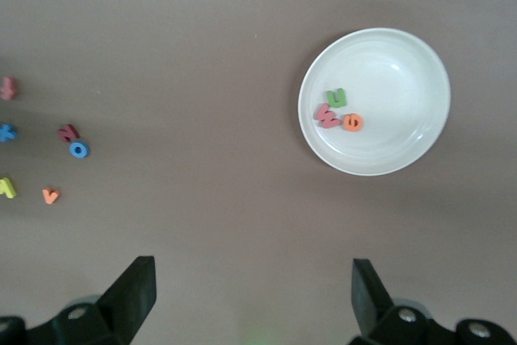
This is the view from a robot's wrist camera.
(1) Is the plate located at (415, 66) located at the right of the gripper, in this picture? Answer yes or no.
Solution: yes
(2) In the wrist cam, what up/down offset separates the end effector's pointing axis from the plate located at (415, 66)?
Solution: up by 5.1 inches
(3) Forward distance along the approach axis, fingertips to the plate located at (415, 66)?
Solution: 11.4 inches
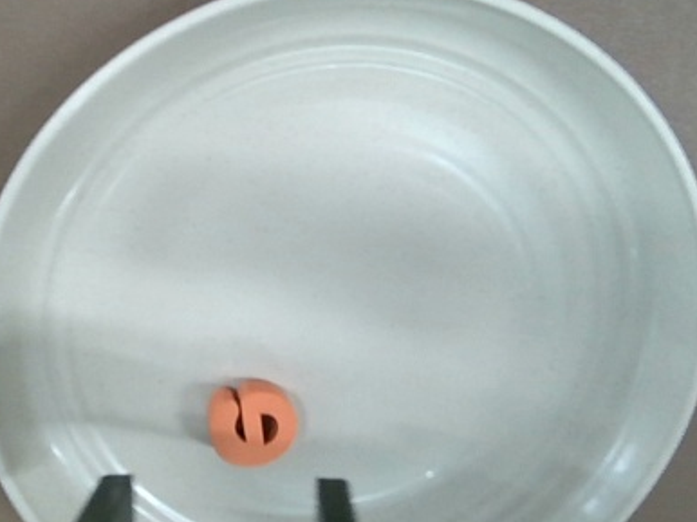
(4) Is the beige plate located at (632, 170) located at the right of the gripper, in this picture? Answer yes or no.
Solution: yes
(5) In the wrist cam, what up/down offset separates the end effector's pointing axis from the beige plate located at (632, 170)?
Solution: up by 3.2 inches
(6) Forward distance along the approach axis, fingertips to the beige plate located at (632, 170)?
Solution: 1.0 inches
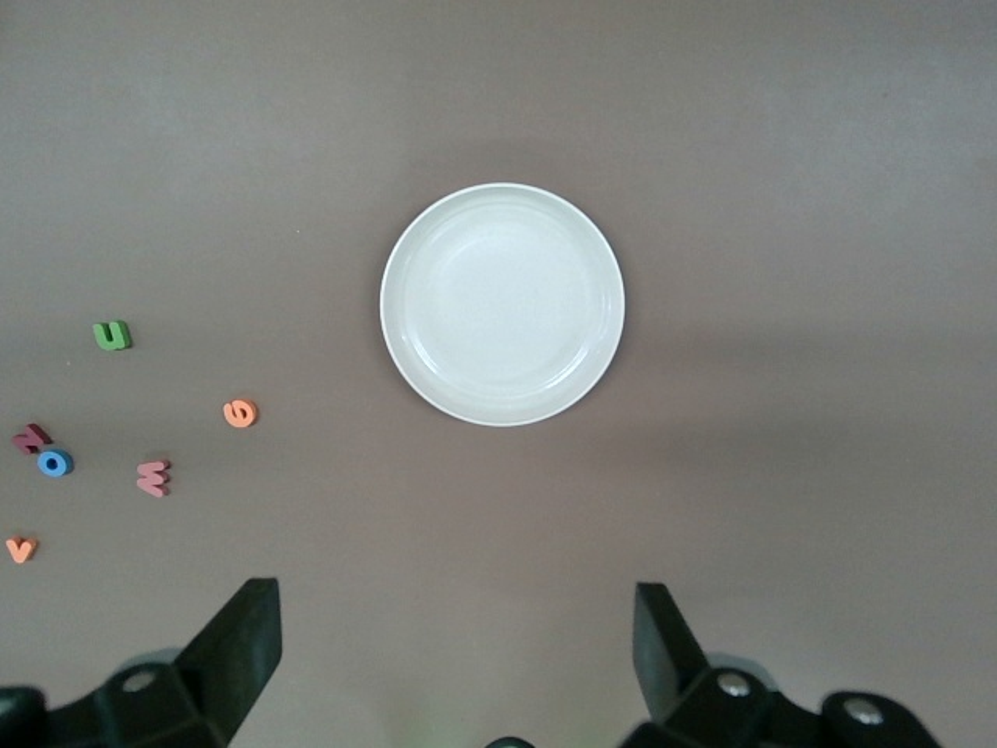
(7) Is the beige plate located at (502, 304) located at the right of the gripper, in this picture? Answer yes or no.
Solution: yes
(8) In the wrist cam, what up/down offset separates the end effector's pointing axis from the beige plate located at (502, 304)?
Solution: up by 3.1 inches
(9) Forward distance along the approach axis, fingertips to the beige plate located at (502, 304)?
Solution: 14.0 inches
